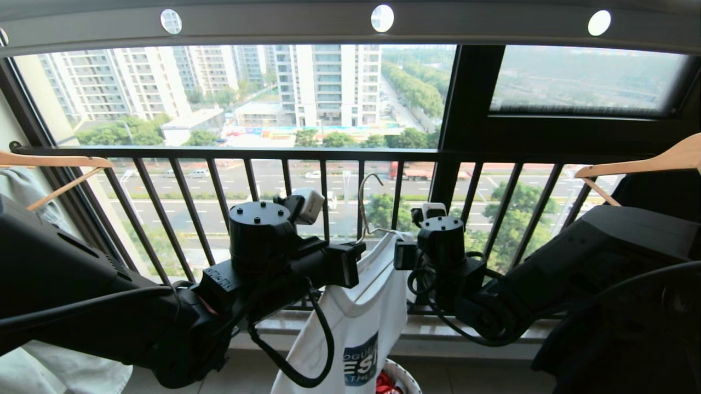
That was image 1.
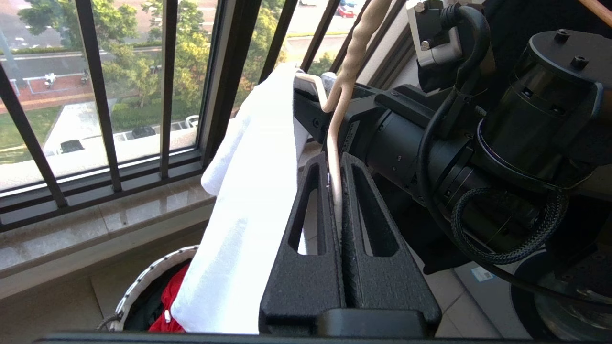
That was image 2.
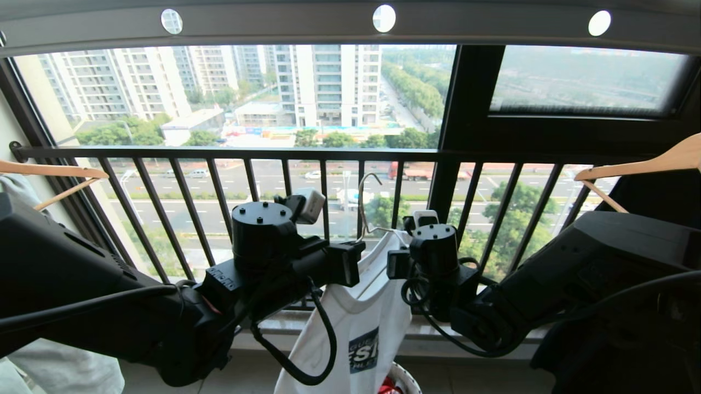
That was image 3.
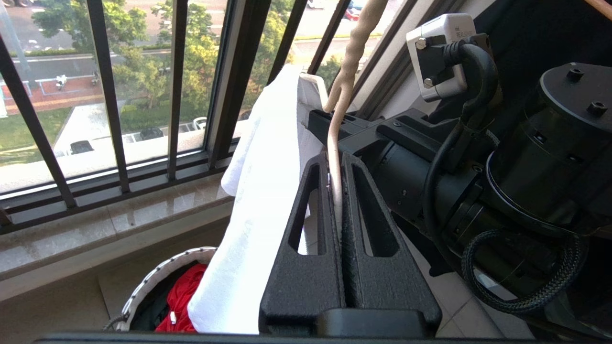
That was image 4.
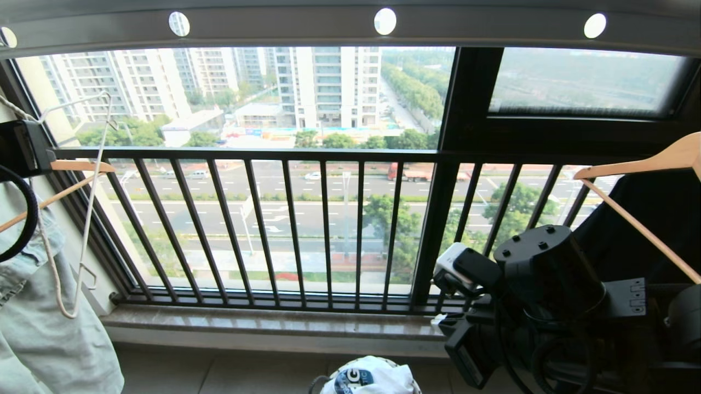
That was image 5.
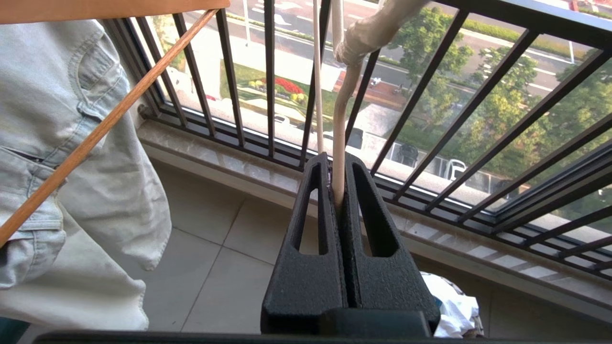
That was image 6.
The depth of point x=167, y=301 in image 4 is 24.2 in.
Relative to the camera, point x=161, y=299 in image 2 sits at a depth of 24.5 in.
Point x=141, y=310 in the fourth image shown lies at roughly 23.9 in from the camera.
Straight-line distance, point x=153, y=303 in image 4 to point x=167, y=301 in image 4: 1.2 in.
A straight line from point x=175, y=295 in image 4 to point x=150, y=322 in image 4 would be 2.6 in long.
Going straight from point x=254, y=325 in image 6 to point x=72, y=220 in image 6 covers 35.0 in.
